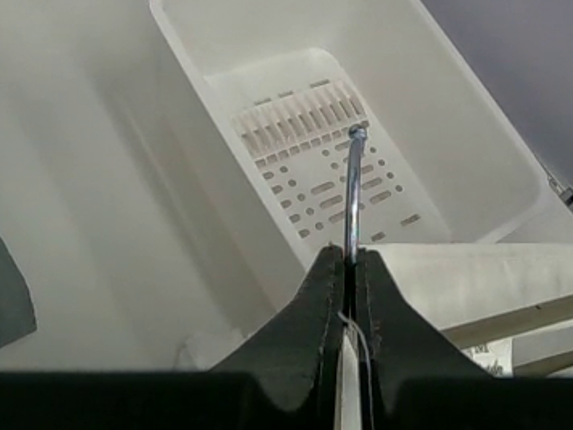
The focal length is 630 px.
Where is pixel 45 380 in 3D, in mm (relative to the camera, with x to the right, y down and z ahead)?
(-13, 9, 36)

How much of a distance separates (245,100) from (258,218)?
227 millimetres

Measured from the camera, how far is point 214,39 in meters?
0.659

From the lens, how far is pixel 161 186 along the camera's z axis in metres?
0.659

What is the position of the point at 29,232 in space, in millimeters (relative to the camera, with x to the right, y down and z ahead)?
(-232, 15, 604)

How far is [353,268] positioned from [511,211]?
51.4cm

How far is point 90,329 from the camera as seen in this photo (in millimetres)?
582

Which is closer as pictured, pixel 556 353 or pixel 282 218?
pixel 556 353

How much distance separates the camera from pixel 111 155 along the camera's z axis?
65.9 cm

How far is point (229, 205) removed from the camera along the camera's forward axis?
1.927ft

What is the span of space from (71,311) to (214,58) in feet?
0.970

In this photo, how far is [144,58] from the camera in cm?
72.1

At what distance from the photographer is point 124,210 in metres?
0.638

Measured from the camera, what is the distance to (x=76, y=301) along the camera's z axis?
1.931 ft

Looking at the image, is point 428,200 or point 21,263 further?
point 428,200

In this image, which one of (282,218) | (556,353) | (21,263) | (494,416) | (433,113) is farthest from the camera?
(433,113)

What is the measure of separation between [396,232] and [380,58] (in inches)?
7.97
